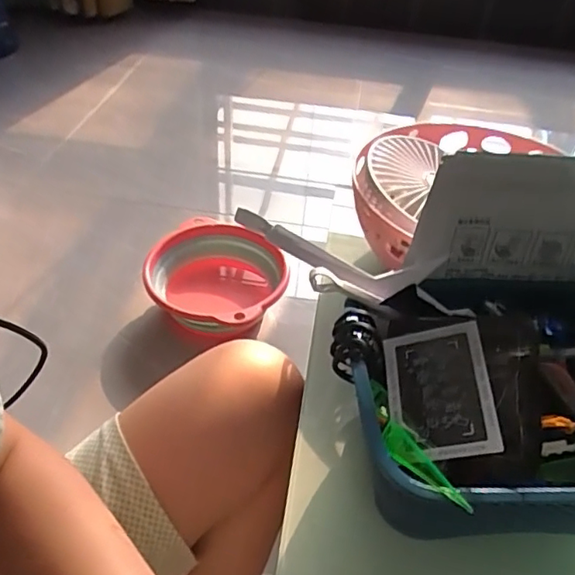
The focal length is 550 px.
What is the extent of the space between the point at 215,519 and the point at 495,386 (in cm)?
29.9

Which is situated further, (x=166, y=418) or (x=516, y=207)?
(x=166, y=418)

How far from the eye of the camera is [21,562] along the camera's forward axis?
0.994 ft

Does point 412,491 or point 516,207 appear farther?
point 516,207

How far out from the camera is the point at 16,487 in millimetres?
319

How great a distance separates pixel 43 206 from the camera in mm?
1407

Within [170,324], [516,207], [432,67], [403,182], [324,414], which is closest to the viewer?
[516,207]

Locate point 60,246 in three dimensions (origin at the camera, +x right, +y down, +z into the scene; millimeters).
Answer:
(-537, -98, 1294)

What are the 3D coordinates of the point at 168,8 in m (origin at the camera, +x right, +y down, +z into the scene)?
(-0.536, -1.256, 2.460)

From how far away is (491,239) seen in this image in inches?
15.48

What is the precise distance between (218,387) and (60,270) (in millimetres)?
849

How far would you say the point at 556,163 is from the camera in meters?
0.350

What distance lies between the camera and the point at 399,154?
0.546 m

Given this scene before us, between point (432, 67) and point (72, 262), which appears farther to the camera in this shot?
point (432, 67)

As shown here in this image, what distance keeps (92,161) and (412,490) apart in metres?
1.473

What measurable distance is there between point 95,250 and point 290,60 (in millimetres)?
1458

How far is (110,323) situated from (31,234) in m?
0.429

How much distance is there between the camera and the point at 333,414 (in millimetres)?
451

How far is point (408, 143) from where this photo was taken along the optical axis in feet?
1.812

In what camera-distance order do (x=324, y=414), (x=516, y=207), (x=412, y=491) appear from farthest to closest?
(x=324, y=414), (x=516, y=207), (x=412, y=491)

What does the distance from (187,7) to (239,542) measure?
250.9 cm

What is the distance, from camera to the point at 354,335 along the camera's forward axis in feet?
1.133

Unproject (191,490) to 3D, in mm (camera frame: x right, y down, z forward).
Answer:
(-87, 185, 495)
